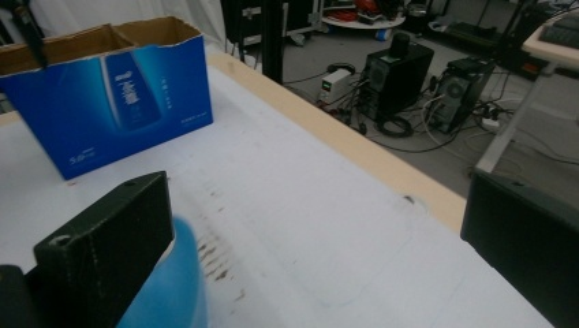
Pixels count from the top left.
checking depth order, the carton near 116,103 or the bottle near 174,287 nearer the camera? The bottle
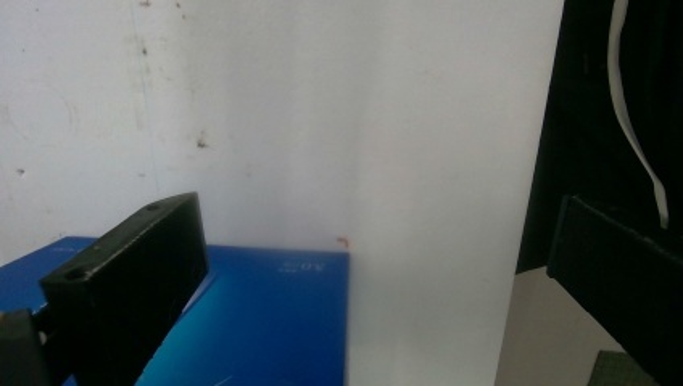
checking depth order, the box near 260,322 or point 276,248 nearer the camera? The box near 260,322
